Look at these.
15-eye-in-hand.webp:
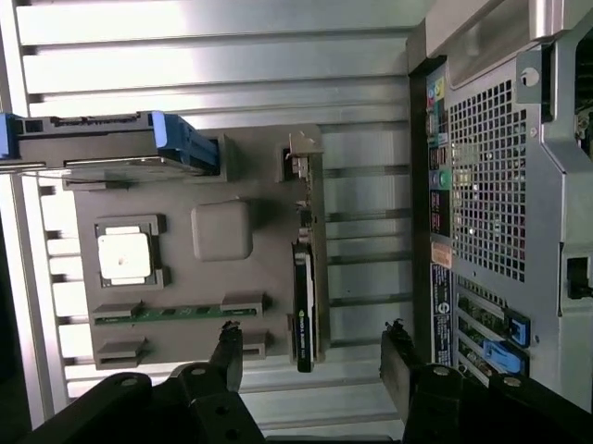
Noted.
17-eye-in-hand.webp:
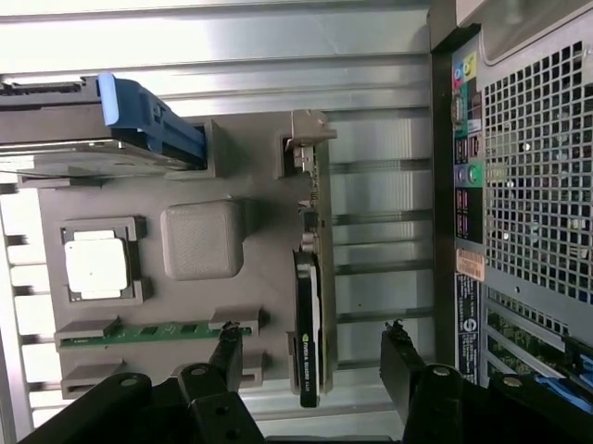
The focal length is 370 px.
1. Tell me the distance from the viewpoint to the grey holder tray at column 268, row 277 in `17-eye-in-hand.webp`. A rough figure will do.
283 mm
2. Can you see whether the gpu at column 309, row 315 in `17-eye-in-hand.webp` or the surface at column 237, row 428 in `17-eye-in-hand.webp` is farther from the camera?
the gpu at column 309, row 315 in `17-eye-in-hand.webp`
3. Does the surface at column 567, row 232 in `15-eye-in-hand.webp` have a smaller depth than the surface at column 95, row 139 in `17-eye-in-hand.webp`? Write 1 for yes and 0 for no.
0
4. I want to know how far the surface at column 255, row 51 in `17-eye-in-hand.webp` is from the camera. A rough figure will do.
270 mm
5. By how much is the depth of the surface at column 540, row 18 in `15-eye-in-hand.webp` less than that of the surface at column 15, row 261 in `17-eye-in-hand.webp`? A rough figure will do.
116 mm
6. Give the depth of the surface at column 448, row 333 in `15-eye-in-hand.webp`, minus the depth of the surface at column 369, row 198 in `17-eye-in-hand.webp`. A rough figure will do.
44 mm
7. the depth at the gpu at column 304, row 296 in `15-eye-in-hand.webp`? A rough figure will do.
255 mm
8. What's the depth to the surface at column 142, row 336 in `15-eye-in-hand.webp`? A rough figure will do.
329 mm
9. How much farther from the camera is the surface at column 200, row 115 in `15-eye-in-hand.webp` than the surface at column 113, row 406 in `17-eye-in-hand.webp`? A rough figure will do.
236 mm
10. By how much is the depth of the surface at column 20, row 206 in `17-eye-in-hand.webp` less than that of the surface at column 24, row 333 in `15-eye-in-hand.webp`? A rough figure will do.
57 mm
